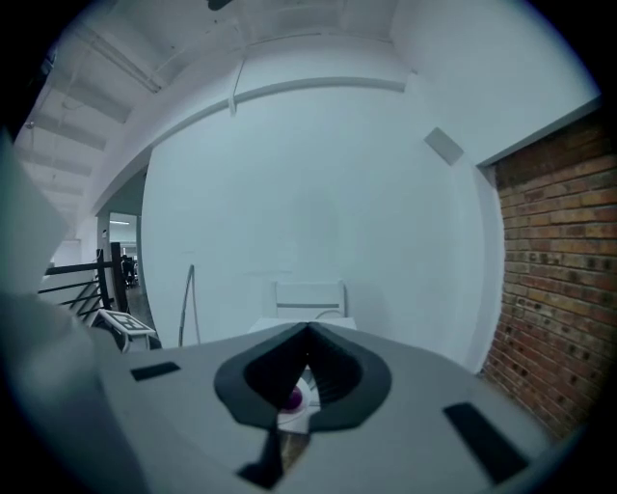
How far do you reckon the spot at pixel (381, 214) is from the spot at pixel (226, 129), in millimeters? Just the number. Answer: 1126
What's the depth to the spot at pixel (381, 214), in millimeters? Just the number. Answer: 663
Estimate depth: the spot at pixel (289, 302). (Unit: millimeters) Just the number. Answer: 697
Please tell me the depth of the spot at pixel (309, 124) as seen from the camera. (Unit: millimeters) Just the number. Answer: 689
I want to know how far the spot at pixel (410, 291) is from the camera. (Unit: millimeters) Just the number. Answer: 653
